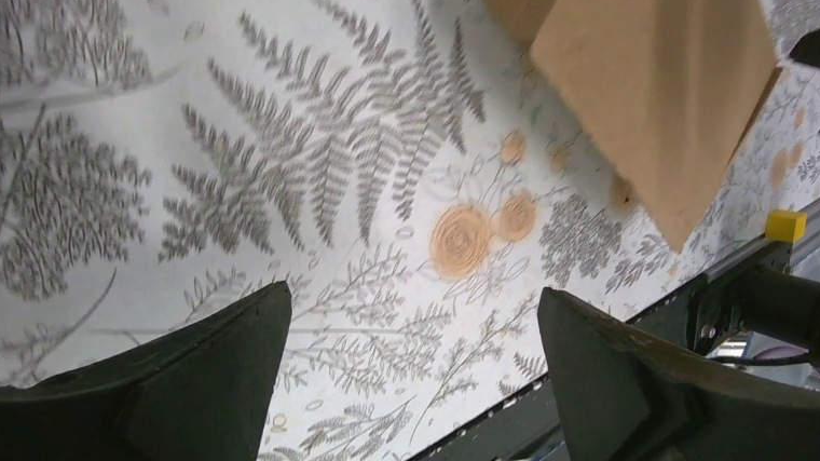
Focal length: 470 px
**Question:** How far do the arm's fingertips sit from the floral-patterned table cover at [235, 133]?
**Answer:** 8.9 centimeters

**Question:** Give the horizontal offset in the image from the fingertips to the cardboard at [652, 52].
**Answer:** 10.9 centimeters right

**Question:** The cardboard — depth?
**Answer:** 21.3 centimeters

